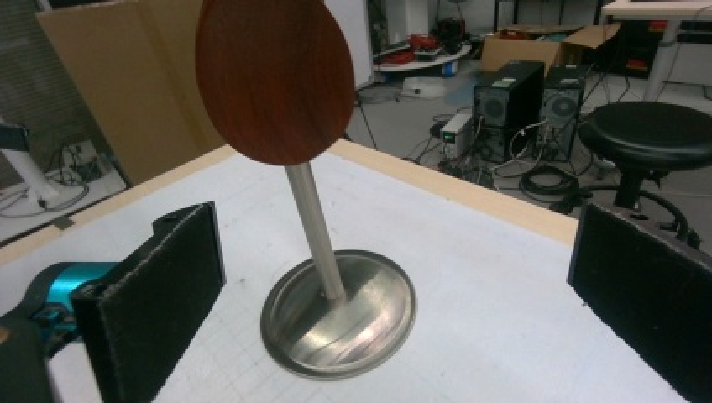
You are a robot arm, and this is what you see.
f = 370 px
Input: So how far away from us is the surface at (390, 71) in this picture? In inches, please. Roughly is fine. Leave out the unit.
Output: 121
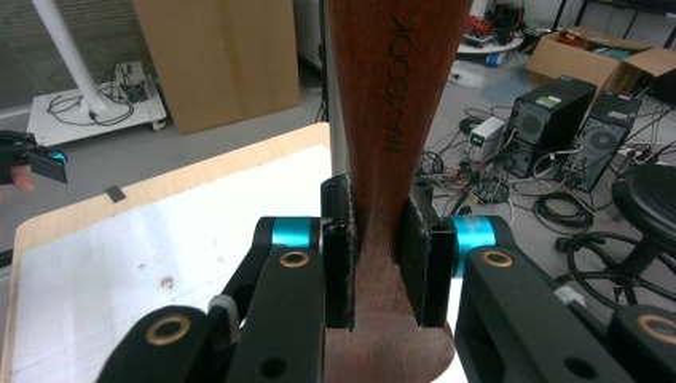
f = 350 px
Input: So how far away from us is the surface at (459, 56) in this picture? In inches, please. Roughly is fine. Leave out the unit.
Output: 111
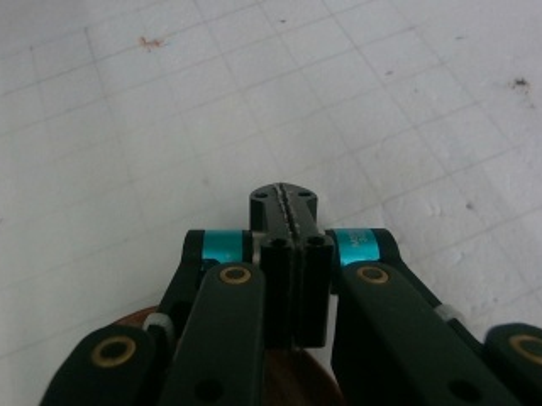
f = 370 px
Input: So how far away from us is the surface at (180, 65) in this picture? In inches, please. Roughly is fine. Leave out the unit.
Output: 6
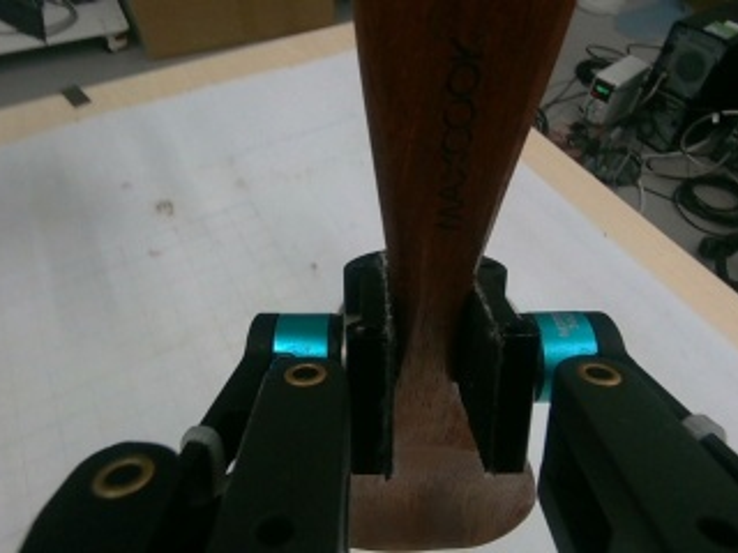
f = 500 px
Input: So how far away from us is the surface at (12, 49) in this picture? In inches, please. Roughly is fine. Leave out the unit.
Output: 68
